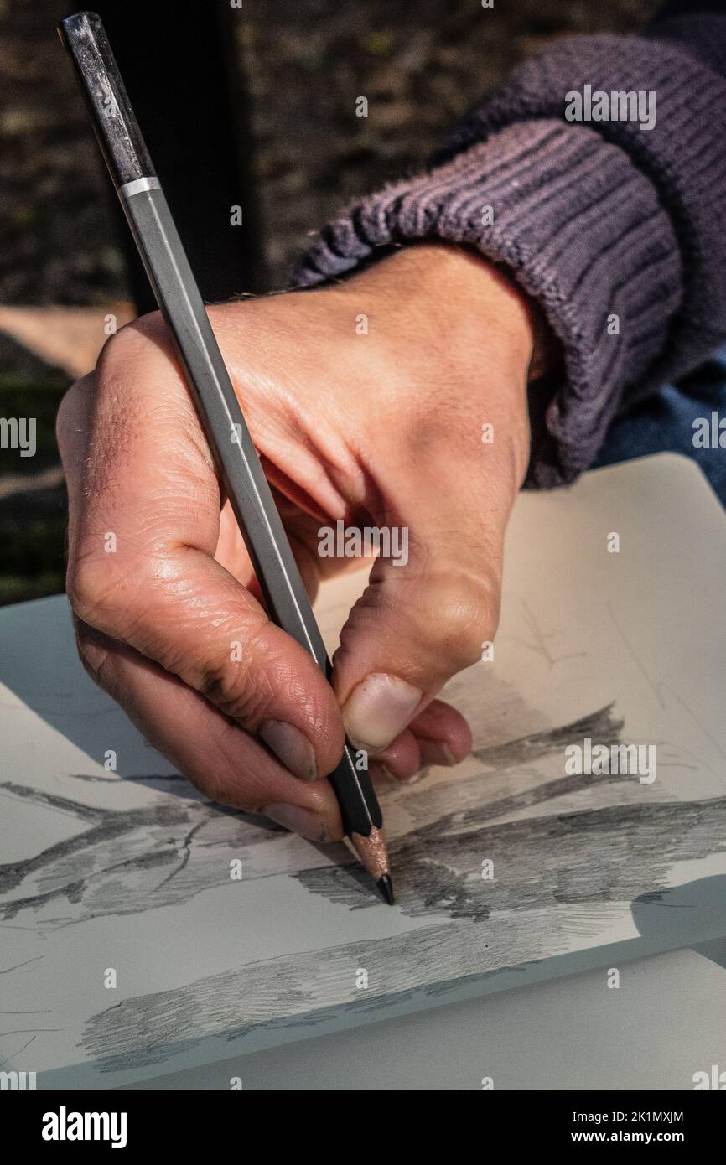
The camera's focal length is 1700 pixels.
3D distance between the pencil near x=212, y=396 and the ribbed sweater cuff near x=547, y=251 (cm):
9.9
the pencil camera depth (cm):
30.5
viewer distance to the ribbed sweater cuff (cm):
36.7
